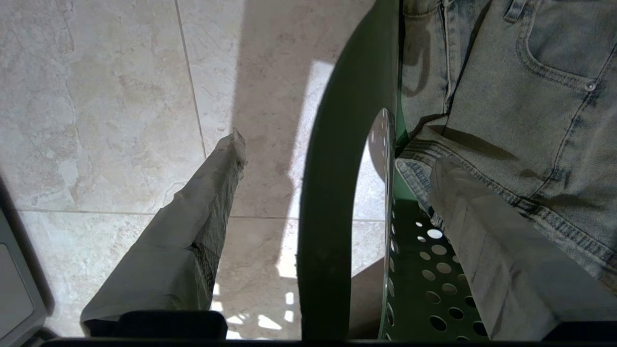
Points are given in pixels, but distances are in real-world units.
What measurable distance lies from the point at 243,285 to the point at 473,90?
1.555 feet

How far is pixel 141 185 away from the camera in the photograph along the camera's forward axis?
0.51 meters

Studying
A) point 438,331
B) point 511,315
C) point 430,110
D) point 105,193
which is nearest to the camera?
point 511,315

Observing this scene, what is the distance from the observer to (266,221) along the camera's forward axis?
1.653 ft

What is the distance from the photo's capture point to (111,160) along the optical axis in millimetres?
505

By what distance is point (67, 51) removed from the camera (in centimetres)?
44.3

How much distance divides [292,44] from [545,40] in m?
0.27

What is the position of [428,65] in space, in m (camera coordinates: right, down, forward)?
(0.143, -0.132, 0.362)

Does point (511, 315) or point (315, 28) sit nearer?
point (511, 315)

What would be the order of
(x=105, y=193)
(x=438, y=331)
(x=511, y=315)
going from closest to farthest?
(x=511, y=315)
(x=438, y=331)
(x=105, y=193)

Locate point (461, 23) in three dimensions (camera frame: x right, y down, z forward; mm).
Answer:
(167, -167, 332)

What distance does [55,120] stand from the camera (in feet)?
1.61

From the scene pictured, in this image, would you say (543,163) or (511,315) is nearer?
(511,315)

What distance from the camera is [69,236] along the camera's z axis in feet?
1.93

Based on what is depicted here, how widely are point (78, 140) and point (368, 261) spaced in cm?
50.5

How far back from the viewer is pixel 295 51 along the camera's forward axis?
1.302ft

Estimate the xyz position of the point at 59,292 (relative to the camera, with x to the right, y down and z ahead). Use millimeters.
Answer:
(-524, 243, 656)

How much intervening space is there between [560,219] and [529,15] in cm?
19.9

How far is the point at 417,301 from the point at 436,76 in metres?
0.25

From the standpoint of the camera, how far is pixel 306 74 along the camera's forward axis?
406 millimetres

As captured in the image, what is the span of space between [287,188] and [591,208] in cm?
34.5

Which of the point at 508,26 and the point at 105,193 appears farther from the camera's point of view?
the point at 105,193

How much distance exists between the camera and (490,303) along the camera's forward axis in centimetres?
6.8
